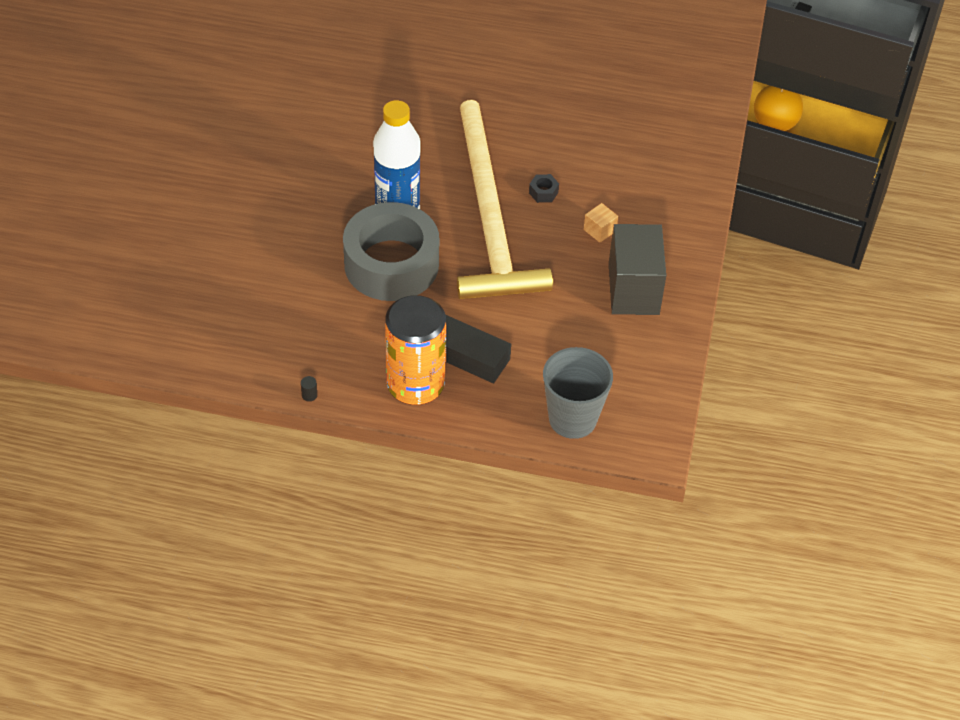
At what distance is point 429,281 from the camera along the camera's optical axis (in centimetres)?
214.9

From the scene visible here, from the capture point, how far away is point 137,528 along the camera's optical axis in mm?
2933

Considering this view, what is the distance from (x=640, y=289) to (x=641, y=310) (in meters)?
0.039

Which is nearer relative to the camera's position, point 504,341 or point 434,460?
point 504,341

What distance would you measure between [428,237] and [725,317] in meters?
1.205

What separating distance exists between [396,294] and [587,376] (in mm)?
261

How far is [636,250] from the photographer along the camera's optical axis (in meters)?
2.103

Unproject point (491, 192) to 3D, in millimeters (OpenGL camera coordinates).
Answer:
(14, 204, -2217)

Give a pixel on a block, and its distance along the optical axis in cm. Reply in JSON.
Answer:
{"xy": [600, 222], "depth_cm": 218.8}

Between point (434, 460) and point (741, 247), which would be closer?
point (434, 460)

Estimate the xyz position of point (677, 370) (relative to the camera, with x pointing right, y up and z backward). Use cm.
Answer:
(22.7, -1.2, -209.1)

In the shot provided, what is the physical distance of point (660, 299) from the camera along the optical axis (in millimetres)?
2116

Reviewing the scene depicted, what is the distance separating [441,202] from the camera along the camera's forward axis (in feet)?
7.344

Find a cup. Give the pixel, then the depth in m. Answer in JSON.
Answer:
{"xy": [576, 384], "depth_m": 2.039}

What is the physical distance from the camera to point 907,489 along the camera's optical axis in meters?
3.023

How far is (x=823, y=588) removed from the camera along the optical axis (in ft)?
9.523

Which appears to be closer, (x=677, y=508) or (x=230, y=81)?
(x=230, y=81)

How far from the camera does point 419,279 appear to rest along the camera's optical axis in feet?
6.981

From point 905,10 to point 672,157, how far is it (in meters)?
0.878
